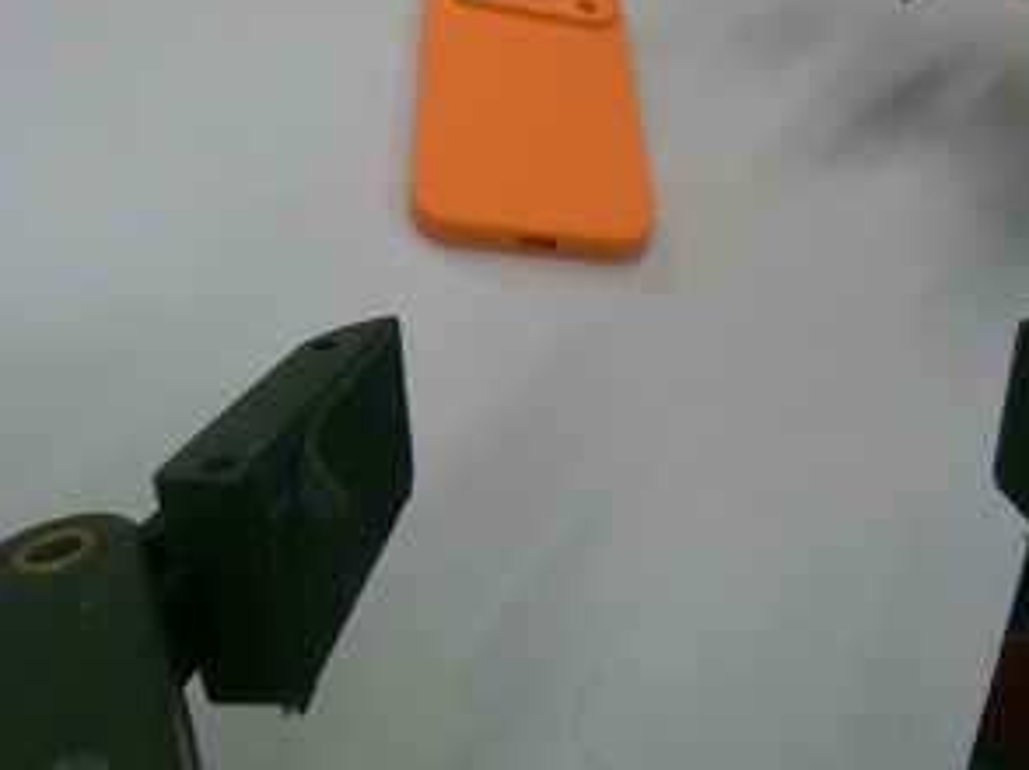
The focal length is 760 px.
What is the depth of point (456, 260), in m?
0.23
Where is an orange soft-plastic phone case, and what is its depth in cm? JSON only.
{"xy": [530, 183], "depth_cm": 23.5}
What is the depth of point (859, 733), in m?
0.18
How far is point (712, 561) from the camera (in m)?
0.19
